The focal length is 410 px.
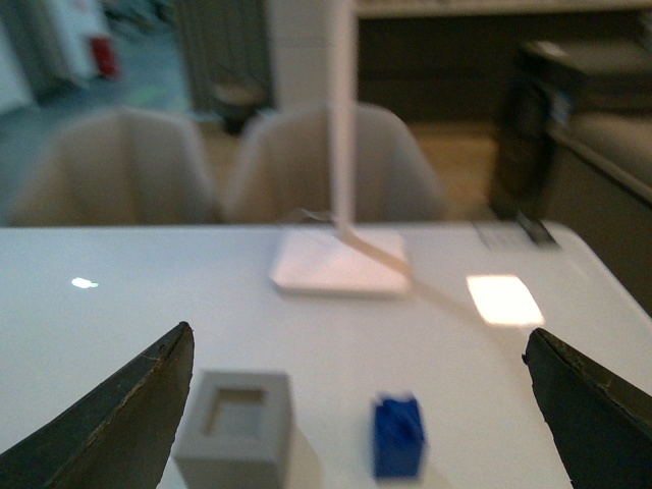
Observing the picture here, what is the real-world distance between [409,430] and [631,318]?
43.6 centimetres

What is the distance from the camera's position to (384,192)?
0.937 meters

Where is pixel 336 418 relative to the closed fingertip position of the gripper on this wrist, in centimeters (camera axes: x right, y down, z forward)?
(0.3, 16.3, 34.5)

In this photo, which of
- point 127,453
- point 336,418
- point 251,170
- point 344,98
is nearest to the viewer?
point 127,453

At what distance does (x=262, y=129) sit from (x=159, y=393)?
851mm

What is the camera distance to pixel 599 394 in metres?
0.076

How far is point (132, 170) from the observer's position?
95.8 cm

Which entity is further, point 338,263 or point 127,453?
point 338,263

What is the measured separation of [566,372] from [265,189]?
0.843 m

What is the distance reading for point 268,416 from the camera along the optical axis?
36.2 centimetres

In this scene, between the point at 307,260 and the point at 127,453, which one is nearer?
the point at 127,453

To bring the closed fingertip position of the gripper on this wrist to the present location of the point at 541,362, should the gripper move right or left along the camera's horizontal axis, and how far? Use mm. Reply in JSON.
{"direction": "right", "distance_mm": 42}

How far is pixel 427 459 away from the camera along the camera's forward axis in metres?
0.406

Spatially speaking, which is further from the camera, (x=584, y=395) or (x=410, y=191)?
(x=410, y=191)

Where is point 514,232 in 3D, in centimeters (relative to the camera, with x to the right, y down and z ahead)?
(36.3, -3.2, 77.8)

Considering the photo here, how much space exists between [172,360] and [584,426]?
0.085 m

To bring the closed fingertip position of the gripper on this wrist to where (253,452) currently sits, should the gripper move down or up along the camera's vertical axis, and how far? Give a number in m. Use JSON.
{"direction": "down", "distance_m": 0.147}

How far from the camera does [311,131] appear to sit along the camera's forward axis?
90.3 cm

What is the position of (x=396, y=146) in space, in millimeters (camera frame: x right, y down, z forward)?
(156, -230, 902)

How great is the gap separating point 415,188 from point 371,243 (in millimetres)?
244

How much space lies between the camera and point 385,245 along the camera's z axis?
0.701 metres

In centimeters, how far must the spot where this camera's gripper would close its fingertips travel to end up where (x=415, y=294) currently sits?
55.0

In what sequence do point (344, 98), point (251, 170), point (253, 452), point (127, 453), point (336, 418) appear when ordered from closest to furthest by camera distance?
point (127, 453) < point (253, 452) < point (336, 418) < point (344, 98) < point (251, 170)

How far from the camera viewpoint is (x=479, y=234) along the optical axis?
30.56 inches

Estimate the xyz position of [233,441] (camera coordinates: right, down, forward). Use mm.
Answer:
(-79, 164, 344)

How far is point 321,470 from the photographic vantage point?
1.304 feet
